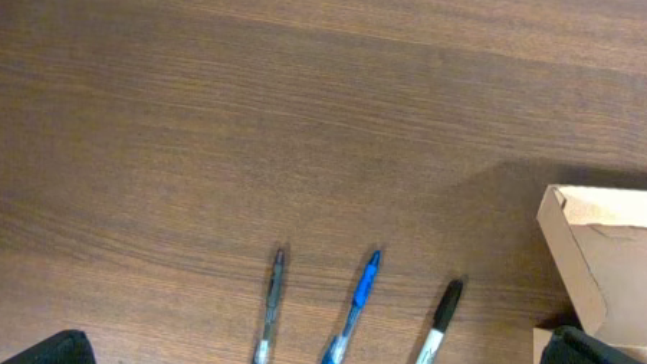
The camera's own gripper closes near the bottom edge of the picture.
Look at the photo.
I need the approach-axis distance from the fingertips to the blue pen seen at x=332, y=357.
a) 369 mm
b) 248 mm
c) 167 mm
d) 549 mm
b
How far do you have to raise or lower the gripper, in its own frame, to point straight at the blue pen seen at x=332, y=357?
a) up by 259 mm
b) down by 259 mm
b
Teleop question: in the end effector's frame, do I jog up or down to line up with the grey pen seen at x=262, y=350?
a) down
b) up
a
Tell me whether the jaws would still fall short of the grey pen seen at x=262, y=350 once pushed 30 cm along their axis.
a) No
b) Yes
a
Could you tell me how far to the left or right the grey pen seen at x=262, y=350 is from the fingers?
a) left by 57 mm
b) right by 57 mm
a
